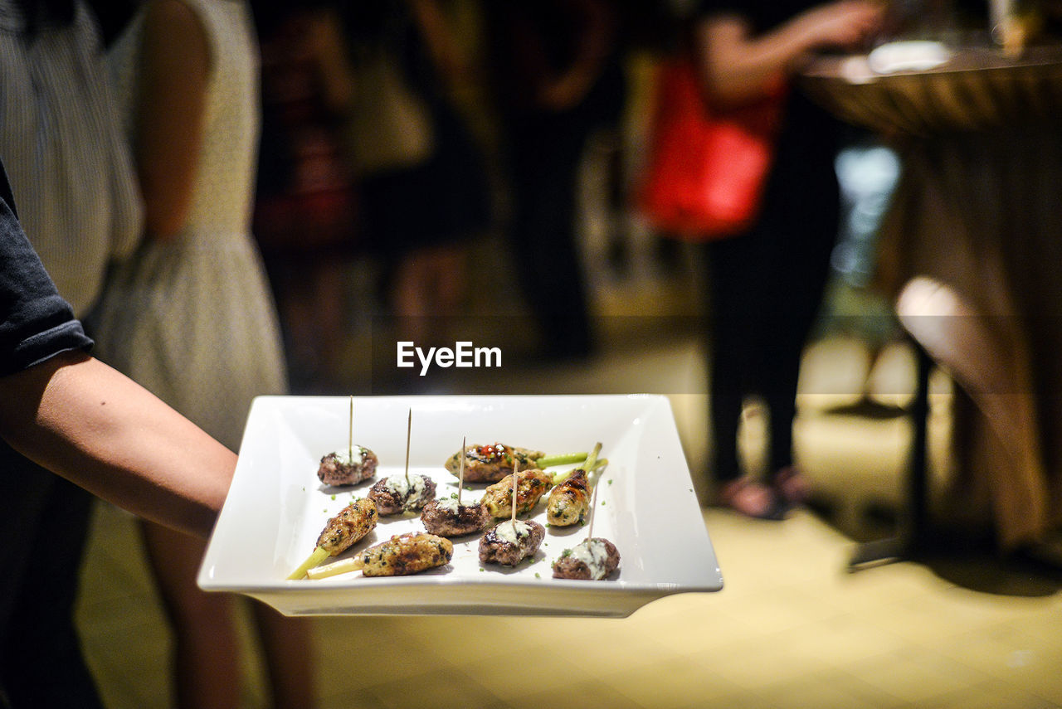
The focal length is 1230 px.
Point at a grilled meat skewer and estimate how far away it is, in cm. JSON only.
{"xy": [394, 557], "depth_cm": 87.3}
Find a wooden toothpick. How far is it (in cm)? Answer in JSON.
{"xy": [406, 442], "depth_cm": 98.9}
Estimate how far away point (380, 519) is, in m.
0.947
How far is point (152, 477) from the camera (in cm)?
86.3
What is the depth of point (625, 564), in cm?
88.0
